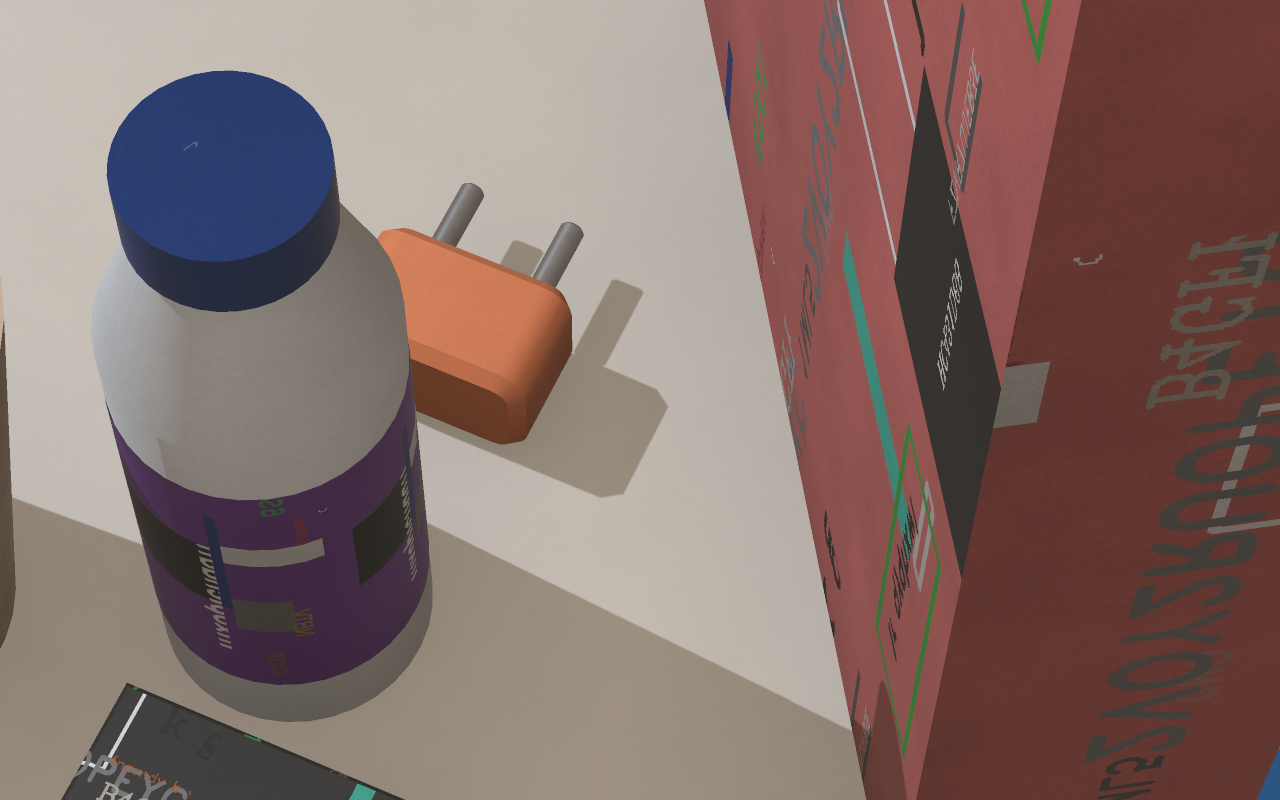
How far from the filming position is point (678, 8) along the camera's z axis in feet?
2.08

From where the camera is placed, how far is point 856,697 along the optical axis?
1.812ft

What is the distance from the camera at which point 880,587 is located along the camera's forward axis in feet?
1.67

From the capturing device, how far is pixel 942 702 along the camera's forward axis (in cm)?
47.3

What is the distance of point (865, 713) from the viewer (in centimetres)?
54.4

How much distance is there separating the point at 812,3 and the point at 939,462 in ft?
0.28

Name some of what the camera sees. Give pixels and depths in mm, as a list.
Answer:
- bottle (262, 402): 477 mm

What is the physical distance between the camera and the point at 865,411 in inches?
19.74

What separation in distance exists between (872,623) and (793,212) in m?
0.07

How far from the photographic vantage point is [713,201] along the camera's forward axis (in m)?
0.61

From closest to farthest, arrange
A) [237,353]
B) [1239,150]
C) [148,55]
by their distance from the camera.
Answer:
[1239,150], [237,353], [148,55]

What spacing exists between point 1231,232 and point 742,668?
21.3 centimetres

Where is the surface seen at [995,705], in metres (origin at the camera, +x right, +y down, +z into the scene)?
(0.049, 0.042, 0.477)

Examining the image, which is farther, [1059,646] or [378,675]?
[378,675]

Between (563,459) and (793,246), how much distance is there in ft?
0.20

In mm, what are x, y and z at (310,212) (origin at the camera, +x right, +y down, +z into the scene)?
(-43, -25, 455)

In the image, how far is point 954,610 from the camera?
44.7 cm
